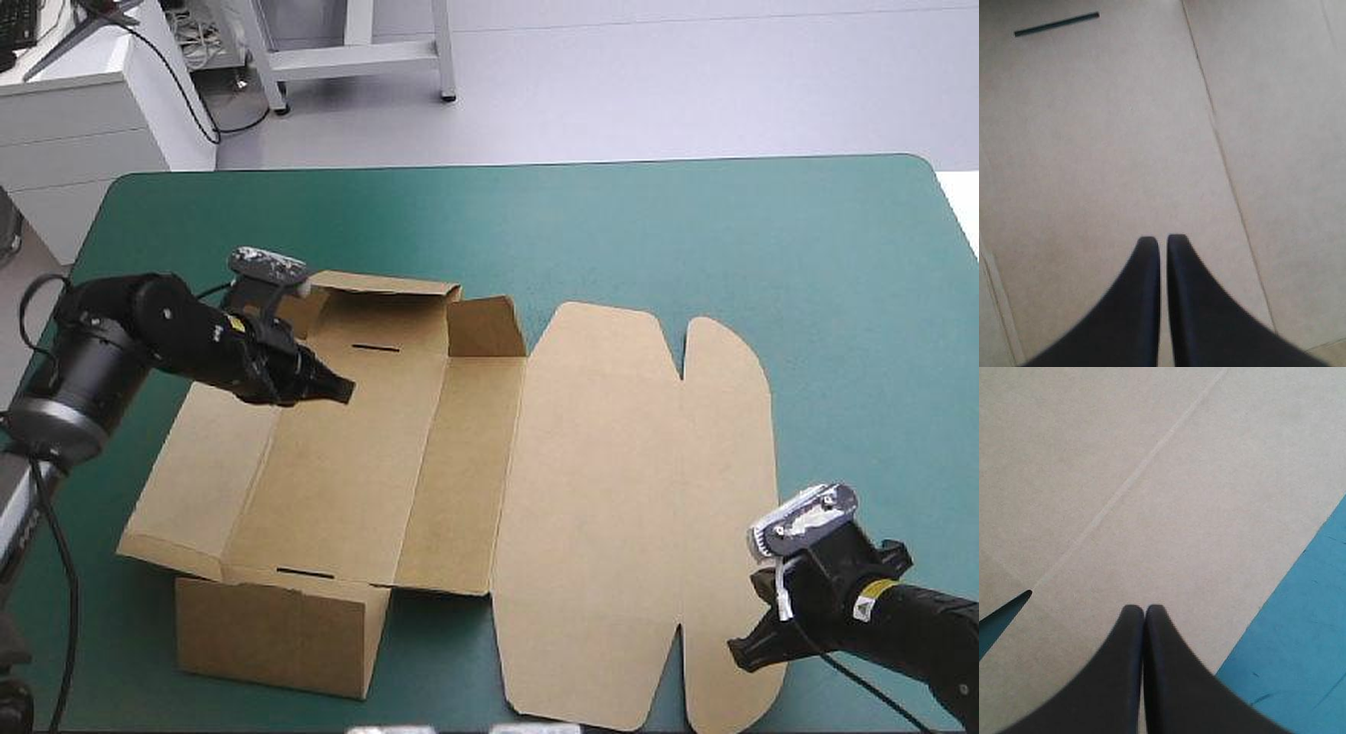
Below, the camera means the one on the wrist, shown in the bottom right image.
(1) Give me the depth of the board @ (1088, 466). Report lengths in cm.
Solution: ~21.7 cm
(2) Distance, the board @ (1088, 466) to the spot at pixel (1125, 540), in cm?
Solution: ~4.9 cm
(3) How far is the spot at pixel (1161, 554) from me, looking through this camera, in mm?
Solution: ~212 mm
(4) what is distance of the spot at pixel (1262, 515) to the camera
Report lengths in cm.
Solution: ~21.9 cm
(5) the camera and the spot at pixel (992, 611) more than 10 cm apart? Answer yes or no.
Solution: yes
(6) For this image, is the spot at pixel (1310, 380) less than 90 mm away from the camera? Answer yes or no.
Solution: no
